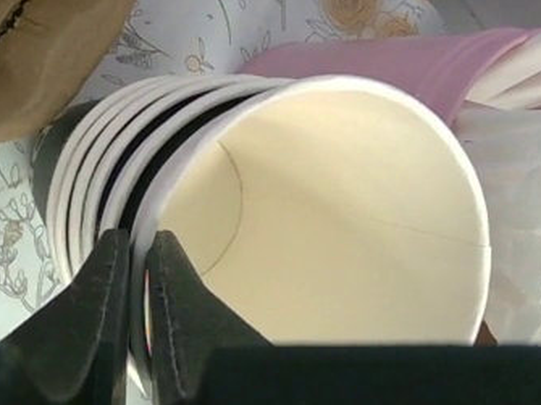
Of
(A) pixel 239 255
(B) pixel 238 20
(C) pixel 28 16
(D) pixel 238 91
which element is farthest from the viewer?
(B) pixel 238 20

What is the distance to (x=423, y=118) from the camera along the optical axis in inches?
6.34

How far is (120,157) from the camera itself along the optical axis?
0.176m

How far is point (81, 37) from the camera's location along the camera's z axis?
0.239 meters

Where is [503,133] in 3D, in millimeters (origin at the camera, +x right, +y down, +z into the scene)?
(60, -19, 196)

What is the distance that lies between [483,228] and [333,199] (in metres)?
0.046

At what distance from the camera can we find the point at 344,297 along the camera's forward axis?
0.202 m

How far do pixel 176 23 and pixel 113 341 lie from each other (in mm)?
275

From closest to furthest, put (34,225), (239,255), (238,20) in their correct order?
(239,255) < (34,225) < (238,20)

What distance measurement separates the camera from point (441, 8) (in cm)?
44.1

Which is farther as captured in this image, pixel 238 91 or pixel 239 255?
pixel 239 255

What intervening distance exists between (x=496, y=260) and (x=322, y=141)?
0.053m

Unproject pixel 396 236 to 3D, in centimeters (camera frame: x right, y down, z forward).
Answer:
(3.2, 0.8, 19.2)

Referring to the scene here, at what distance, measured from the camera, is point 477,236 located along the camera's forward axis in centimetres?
17.4

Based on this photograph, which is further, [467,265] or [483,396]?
[467,265]

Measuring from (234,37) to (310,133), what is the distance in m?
0.177

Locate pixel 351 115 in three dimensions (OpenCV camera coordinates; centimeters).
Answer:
(1.9, -2.2, 17.5)

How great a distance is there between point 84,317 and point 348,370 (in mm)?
64

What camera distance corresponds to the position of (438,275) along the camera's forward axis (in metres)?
0.182

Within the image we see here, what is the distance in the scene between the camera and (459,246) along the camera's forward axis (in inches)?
7.00

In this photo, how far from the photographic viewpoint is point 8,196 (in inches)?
12.21

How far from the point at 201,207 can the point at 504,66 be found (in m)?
0.112

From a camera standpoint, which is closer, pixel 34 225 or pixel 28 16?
pixel 28 16
